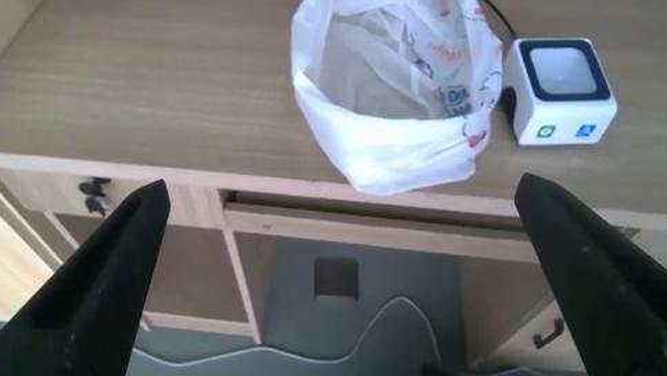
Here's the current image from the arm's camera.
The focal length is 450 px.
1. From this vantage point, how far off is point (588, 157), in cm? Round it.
53 cm
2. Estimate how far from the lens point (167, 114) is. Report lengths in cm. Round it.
52 cm
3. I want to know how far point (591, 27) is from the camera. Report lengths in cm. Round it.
68 cm
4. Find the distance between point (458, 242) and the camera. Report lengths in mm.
581 mm
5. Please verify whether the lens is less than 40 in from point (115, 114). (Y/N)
Y
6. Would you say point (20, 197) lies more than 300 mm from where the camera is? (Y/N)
Y
